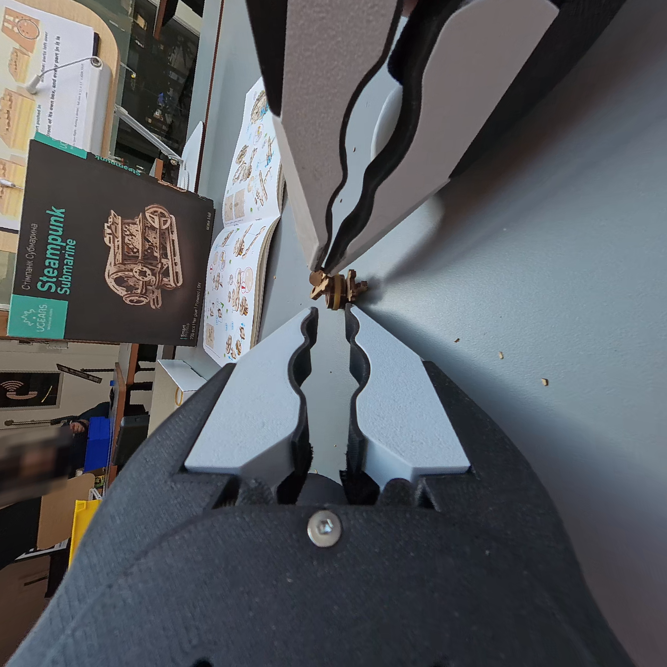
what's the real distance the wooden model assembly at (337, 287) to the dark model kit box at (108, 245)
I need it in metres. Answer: ~0.309 metres.
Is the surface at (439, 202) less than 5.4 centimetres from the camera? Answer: No.
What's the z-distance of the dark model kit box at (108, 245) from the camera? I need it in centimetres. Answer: ~31.0 centimetres.
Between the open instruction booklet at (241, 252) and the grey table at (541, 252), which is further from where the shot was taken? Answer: The open instruction booklet.
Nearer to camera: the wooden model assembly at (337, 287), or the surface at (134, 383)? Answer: The wooden model assembly at (337, 287).
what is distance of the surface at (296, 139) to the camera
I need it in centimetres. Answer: ~8.5 centimetres.
